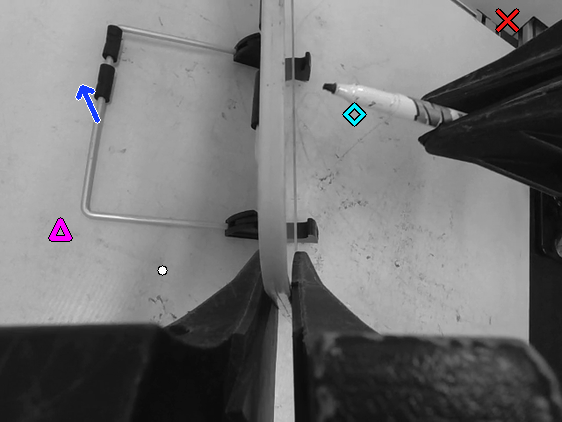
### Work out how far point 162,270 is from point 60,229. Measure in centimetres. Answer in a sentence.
They're about 6.9 centimeters apart.

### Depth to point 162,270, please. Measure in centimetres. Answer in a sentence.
It's 26.4 centimeters away.

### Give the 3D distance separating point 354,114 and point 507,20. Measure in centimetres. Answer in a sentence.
That's roughly 41.0 centimeters.

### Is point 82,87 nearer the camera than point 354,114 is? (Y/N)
Y

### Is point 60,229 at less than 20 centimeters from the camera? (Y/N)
N

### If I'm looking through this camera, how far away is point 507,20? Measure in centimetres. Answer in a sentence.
It's roughly 58.5 centimeters from the lens.

